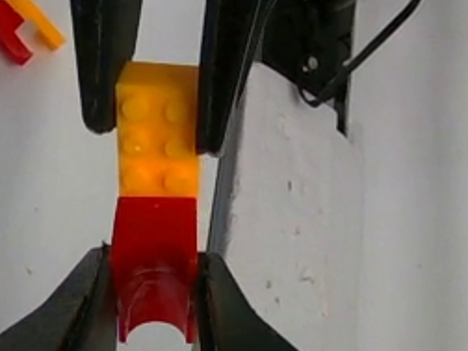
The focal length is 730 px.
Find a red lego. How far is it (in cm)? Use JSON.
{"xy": [153, 253], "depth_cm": 13.4}
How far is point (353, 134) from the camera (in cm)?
60.5
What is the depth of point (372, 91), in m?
0.64
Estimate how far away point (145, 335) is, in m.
0.41
